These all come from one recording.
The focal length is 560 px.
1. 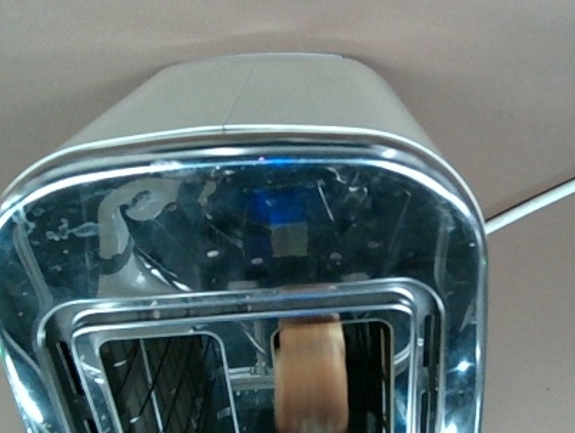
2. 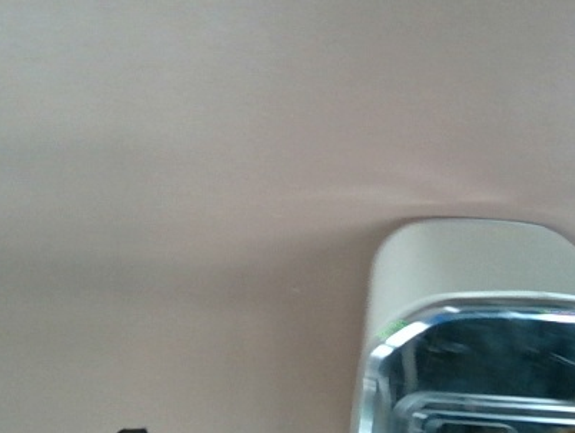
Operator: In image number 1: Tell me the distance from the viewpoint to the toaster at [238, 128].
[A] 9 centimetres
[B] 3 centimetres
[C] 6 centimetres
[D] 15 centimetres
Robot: [D] 15 centimetres
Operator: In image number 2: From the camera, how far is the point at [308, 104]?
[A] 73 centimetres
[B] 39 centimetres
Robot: [B] 39 centimetres
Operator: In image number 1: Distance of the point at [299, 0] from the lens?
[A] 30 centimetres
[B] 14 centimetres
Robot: [A] 30 centimetres
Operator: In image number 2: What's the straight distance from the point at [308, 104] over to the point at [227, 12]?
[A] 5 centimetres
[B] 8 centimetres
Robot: [B] 8 centimetres
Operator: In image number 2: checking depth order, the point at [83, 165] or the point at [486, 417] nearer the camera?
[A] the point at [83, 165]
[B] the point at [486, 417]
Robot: [B] the point at [486, 417]
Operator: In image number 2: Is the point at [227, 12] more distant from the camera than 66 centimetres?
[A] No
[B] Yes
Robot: [A] No
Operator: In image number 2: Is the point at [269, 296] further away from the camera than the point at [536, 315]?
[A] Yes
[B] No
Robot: [A] Yes
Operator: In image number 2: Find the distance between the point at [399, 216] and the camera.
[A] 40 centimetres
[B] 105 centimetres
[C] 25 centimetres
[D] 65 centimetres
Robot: [A] 40 centimetres
